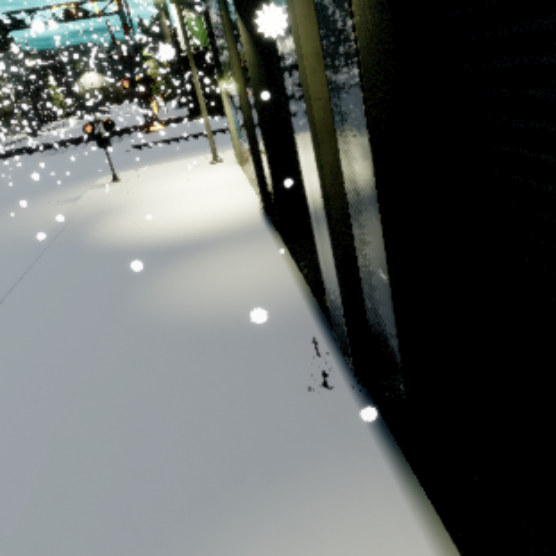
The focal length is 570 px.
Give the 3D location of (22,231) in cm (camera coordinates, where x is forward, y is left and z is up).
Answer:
(1791, 739, 135)

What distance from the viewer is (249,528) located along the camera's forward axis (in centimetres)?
416

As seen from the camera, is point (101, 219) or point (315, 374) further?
point (101, 219)

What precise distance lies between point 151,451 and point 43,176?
93.2ft

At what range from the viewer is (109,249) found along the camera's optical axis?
12728mm

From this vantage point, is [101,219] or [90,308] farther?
[101,219]

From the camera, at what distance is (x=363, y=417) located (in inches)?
187

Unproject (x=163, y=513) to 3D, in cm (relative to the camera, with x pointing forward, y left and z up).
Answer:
(451, 85, -181)

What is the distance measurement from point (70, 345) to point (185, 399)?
108 inches

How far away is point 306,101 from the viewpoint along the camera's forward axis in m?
4.79

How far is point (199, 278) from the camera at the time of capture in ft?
31.9

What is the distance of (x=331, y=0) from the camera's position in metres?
4.01

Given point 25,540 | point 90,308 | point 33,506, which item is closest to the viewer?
point 25,540

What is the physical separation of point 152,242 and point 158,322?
15.2 ft

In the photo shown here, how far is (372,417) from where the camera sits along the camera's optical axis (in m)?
4.75

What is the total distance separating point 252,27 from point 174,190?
7882 millimetres

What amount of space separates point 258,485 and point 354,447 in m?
0.83

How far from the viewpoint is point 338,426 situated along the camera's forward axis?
5.01m

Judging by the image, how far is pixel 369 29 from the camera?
3.65m

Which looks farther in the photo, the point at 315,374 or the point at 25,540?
the point at 315,374

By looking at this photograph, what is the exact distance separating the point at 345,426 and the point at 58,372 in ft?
13.3

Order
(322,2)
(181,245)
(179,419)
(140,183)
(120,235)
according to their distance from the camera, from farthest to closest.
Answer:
1. (140,183)
2. (120,235)
3. (181,245)
4. (179,419)
5. (322,2)

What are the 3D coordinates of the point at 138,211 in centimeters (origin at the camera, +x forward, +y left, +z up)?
(1598, 366, 176)
